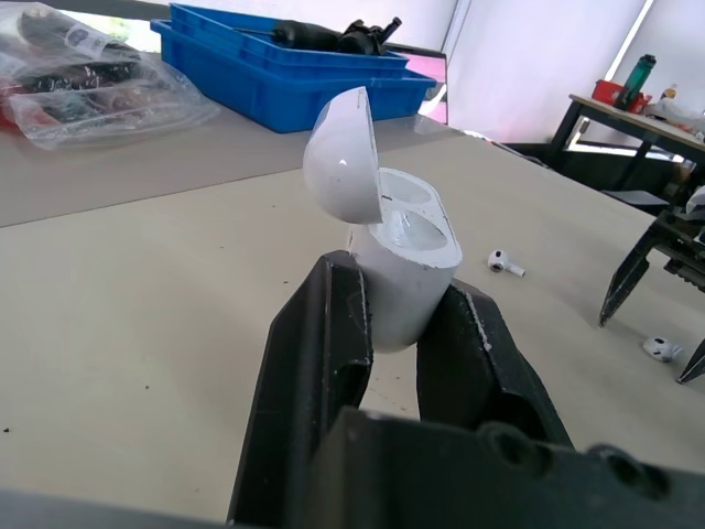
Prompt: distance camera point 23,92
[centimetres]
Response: That's 32.4 centimetres.

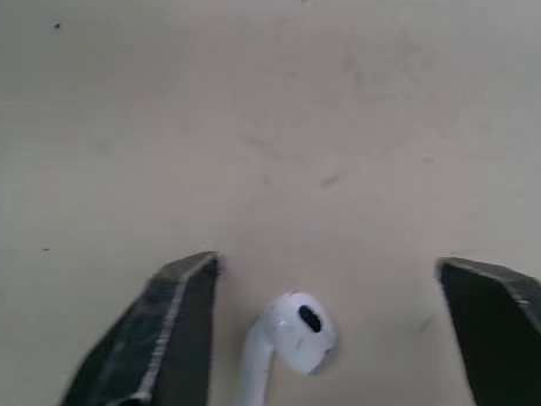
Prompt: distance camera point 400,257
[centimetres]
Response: That's 10.8 centimetres.

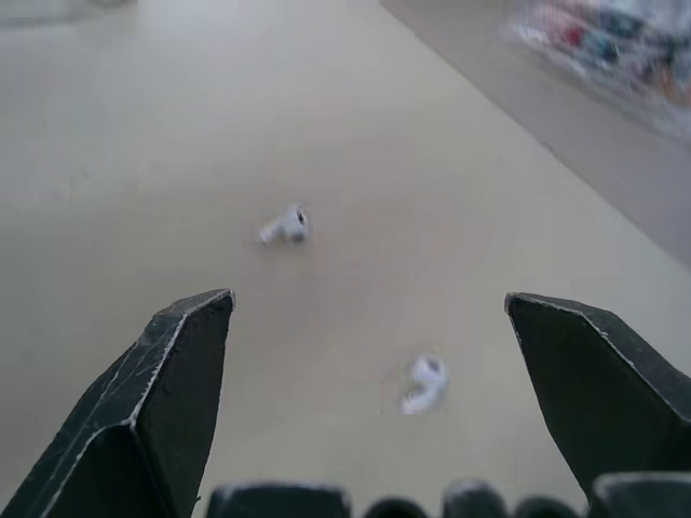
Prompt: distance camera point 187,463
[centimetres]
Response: That's 7.1 centimetres.

